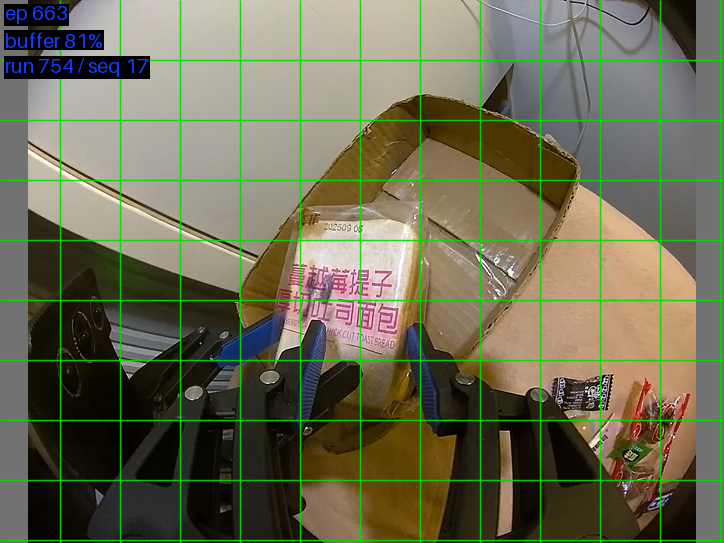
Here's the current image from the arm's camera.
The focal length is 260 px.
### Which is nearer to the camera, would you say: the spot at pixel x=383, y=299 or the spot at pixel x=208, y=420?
the spot at pixel x=208, y=420

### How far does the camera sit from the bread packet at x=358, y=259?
129 mm

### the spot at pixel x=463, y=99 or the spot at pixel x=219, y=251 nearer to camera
the spot at pixel x=219, y=251

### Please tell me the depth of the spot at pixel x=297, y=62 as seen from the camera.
166 mm

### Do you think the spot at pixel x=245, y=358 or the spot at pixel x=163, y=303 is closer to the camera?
the spot at pixel x=245, y=358

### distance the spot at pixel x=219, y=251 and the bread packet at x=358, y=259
156 mm

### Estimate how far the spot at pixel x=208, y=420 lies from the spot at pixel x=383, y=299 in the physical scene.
89 mm

